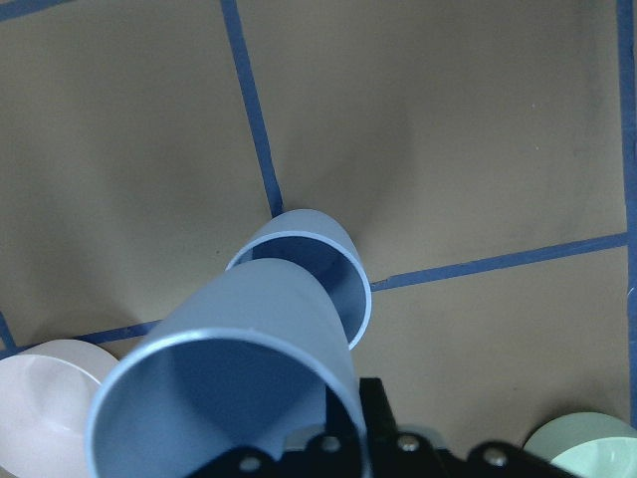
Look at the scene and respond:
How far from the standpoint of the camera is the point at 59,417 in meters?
0.39

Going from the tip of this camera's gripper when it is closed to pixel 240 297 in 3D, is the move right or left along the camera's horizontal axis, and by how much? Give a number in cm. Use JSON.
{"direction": "left", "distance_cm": 4.0}

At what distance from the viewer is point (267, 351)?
24.3 cm

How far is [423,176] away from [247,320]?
21.1 centimetres

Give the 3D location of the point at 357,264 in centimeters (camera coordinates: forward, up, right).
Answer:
(23.3, -1.3, 1.9)

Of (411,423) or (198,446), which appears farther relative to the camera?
(411,423)

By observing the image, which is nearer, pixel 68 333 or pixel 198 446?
pixel 198 446

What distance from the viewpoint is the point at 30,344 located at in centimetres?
36.9

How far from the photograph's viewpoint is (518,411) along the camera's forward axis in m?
0.37

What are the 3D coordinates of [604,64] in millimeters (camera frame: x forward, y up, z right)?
(293, 111, 181)

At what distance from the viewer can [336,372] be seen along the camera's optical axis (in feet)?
0.45

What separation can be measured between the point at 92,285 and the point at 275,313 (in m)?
0.26

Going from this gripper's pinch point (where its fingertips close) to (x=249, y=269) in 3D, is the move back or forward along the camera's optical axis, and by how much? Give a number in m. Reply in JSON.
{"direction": "forward", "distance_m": 0.041}

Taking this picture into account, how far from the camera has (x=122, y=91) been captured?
1.018 ft

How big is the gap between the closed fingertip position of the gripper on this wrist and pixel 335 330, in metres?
0.03

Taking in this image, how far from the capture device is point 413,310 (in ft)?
1.14

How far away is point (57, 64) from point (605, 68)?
1.174 ft

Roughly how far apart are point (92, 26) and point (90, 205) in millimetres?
121

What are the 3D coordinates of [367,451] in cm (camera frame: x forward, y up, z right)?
(11.8, -5.4, 1.2)

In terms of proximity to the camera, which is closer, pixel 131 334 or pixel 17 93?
pixel 17 93

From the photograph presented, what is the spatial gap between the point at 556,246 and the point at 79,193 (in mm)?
344

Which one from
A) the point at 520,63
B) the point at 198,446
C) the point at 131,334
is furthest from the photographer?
the point at 131,334

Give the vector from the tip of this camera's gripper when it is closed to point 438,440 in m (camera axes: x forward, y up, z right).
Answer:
(-0.035, 0.003, 0.020)

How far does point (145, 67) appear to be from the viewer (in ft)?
1.00

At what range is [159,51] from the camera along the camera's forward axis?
302 mm

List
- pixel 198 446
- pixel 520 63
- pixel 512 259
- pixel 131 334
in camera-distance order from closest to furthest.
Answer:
pixel 198 446 → pixel 520 63 → pixel 512 259 → pixel 131 334

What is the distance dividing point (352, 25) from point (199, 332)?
0.23m
